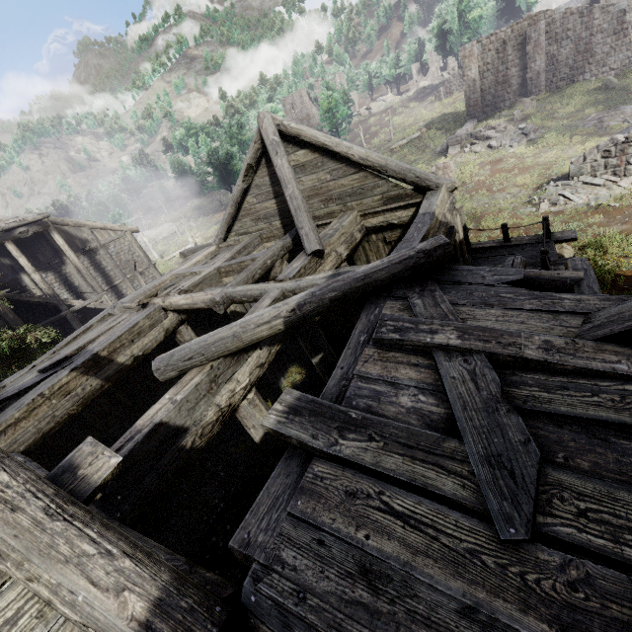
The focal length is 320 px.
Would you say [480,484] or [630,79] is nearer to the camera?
[480,484]

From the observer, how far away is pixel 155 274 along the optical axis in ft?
86.3

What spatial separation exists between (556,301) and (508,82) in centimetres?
3585

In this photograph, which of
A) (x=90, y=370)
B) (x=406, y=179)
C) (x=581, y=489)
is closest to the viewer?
(x=581, y=489)

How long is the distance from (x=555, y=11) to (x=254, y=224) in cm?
3267

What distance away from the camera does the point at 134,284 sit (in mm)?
25016

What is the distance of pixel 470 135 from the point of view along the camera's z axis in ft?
79.8

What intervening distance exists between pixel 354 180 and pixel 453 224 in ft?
9.93

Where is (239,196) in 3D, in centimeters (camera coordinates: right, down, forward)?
(-263, -413, 1087)

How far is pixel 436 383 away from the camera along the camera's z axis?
10.3 feet

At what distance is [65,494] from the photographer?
228 centimetres

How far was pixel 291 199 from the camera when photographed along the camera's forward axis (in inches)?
305

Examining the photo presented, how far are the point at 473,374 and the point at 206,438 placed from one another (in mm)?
3676

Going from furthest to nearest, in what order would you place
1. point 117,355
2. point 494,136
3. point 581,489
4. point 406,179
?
point 494,136 → point 406,179 → point 117,355 → point 581,489

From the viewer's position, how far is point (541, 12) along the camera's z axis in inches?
1003

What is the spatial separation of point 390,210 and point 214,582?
29.5ft

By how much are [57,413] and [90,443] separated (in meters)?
4.89

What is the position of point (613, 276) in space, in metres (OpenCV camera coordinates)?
(9.66, -1.27, 10.25)

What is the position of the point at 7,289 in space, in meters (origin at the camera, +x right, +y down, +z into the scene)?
(-17.14, -1.45, 17.55)

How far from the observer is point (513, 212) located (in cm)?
1627

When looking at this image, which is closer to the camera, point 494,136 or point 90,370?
point 90,370

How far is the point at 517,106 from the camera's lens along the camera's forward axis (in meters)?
27.3

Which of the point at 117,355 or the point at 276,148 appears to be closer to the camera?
the point at 117,355
